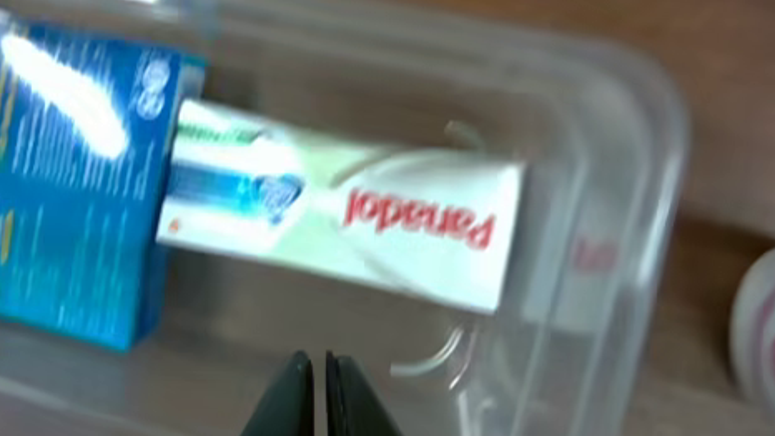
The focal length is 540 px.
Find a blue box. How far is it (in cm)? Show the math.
Pixel: (77, 90)
Edges: (39, 326), (94, 34)
Apparent size = sqrt((94 - 39)^2 + (326 - 34)^2) = 297 px
Real size ≈ 10.8 cm
Depth = focal length * real size / apparent size = 540 * 10.8 / 297 = 19.6 cm
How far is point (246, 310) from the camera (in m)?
0.224
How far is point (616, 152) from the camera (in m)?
0.194
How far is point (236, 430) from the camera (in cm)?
22.9
